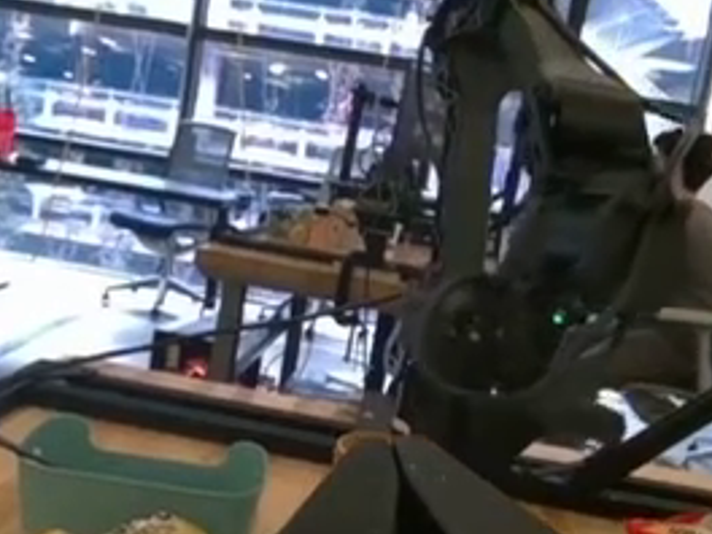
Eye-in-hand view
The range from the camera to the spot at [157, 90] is 438.1 cm.
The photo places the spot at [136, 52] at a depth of 436.6 cm.
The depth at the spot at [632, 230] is 49.1 cm.
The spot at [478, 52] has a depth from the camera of 75.1 cm.
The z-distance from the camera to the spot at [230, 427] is 78.0 cm.
